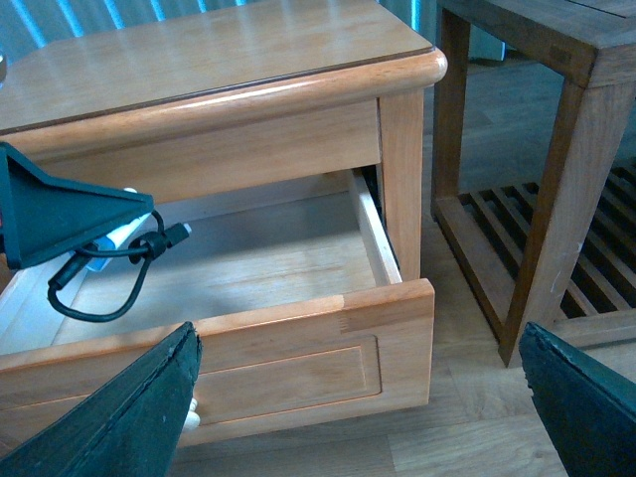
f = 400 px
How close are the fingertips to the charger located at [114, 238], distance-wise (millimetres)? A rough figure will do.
197 mm
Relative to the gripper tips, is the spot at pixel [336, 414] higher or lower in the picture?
lower
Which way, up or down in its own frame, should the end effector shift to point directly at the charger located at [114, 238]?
down
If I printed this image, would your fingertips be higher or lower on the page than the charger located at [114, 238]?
lower
